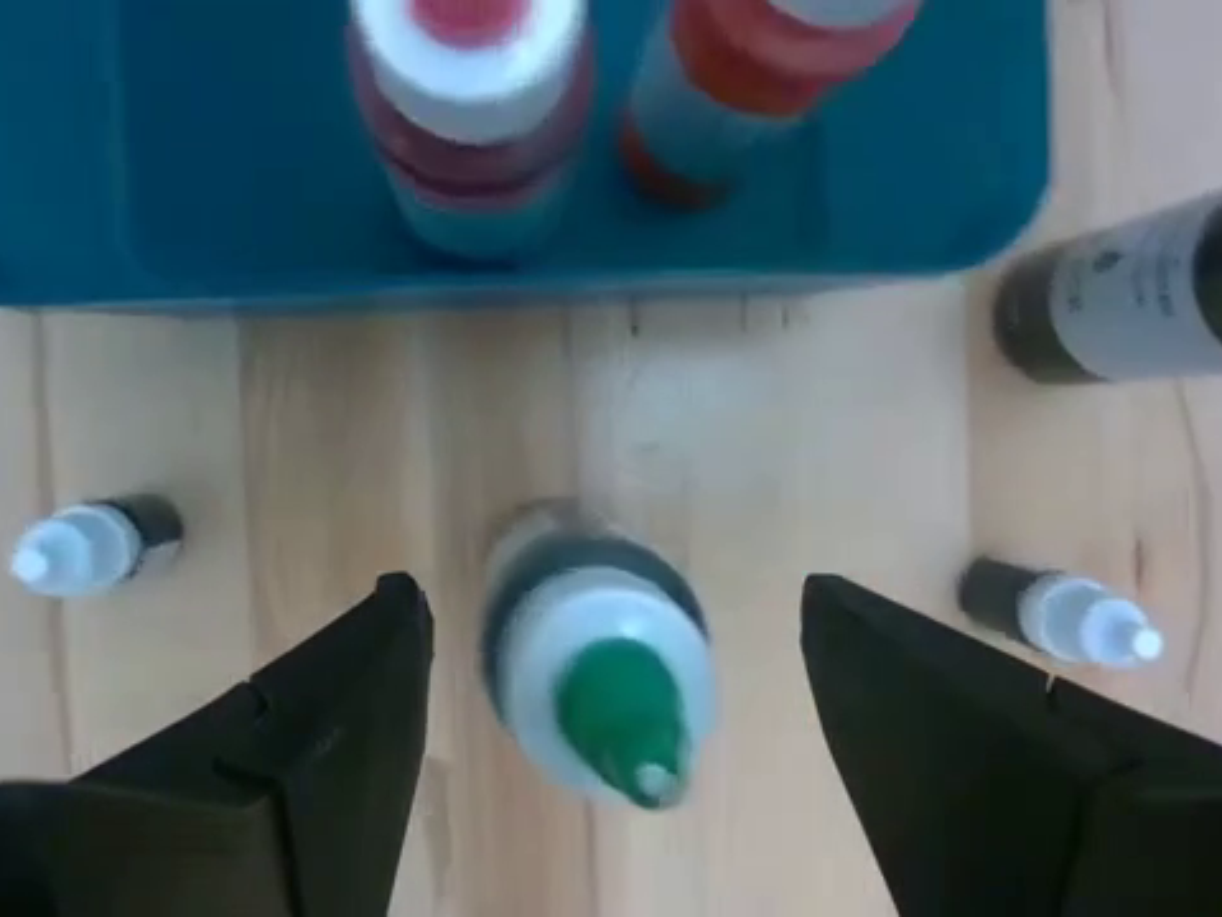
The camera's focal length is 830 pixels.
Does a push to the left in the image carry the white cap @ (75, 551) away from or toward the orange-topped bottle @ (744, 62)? away from
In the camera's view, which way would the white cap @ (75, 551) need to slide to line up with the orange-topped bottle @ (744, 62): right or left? right
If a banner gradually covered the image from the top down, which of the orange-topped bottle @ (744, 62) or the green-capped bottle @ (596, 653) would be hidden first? the orange-topped bottle
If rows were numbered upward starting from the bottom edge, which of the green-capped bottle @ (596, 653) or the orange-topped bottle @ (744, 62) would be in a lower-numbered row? the green-capped bottle
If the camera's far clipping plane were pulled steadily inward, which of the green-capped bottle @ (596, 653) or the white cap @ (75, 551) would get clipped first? the white cap
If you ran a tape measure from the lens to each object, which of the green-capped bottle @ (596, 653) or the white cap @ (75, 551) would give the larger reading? the white cap
